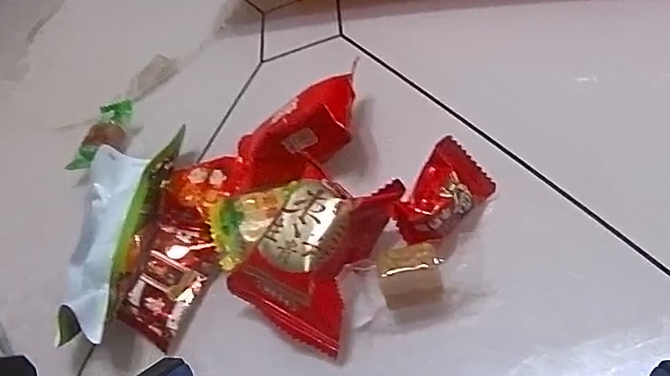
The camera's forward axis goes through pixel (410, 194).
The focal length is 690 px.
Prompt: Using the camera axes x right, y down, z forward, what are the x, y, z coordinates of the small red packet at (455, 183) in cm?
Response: (1.2, -0.6, 24.8)

